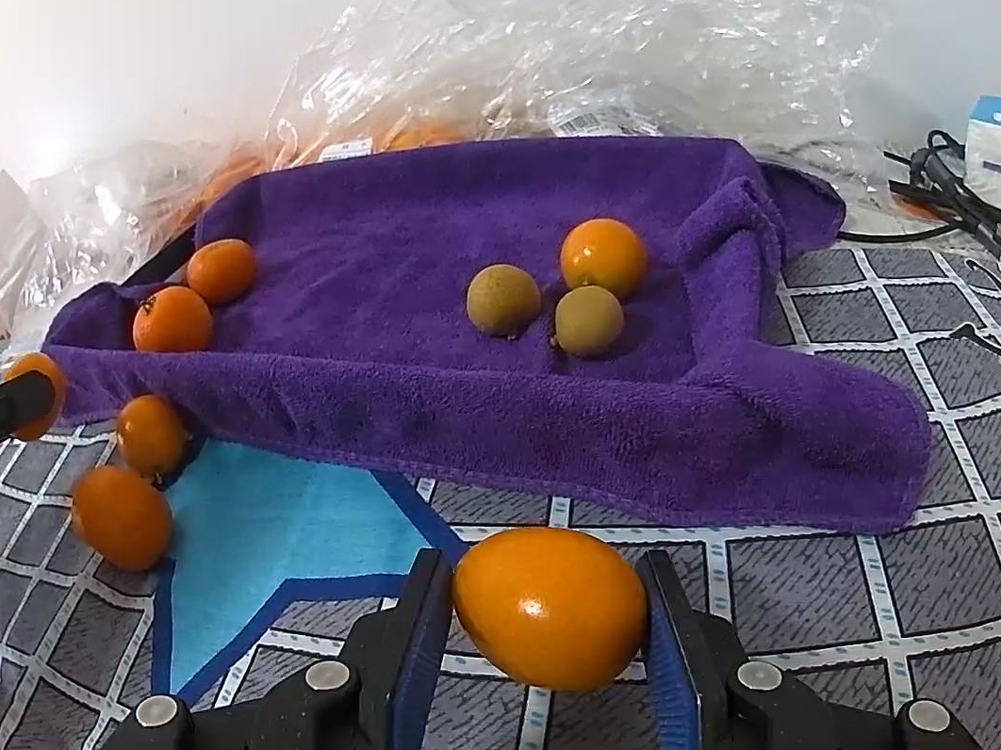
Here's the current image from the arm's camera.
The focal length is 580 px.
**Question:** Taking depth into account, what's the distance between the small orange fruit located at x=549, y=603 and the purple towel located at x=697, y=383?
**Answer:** 6.9 centimeters.

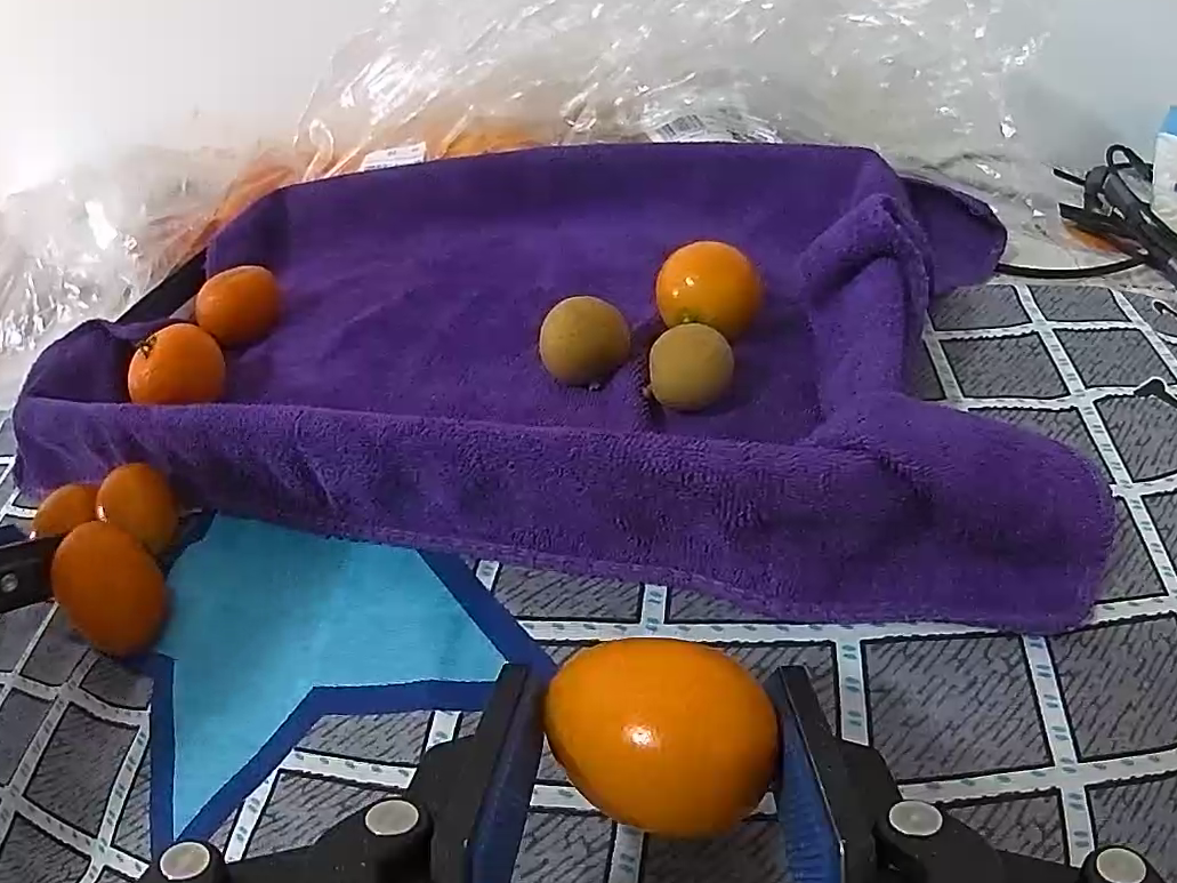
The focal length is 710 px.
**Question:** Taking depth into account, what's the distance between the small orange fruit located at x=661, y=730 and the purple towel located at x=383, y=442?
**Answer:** 10.0 centimeters.

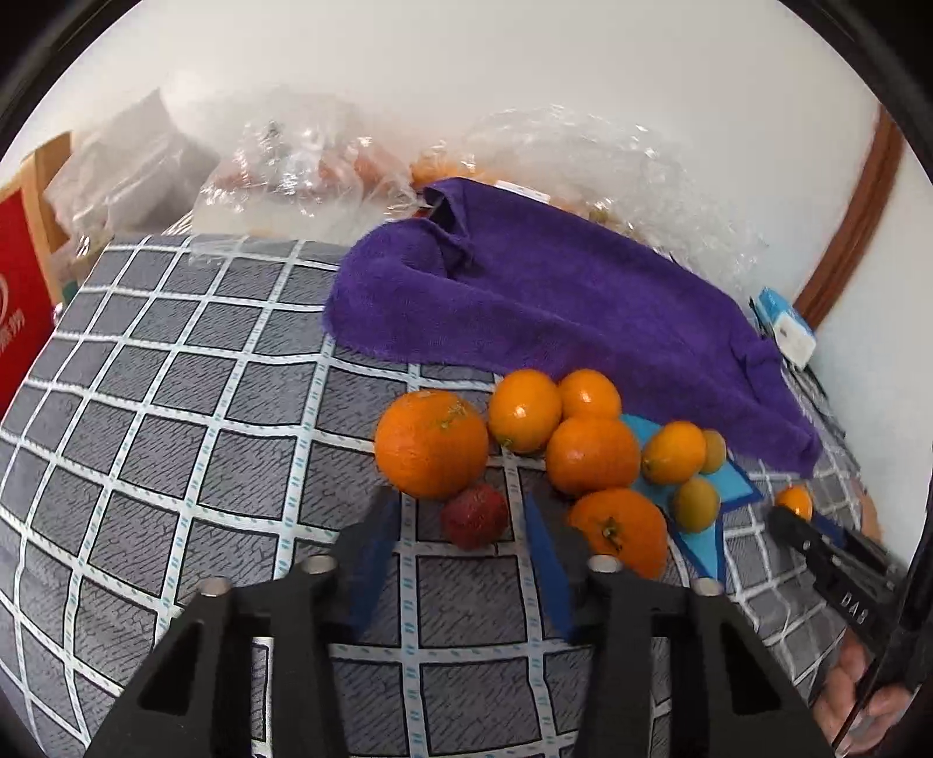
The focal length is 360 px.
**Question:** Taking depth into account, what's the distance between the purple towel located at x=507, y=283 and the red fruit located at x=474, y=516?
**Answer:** 16.8 centimeters.

